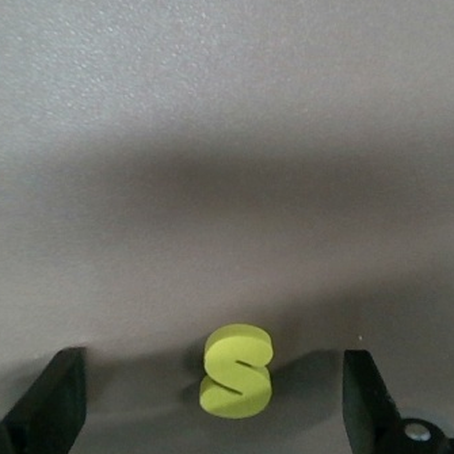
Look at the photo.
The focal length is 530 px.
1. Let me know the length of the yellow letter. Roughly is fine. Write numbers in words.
three centimetres
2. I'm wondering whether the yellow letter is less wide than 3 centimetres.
yes
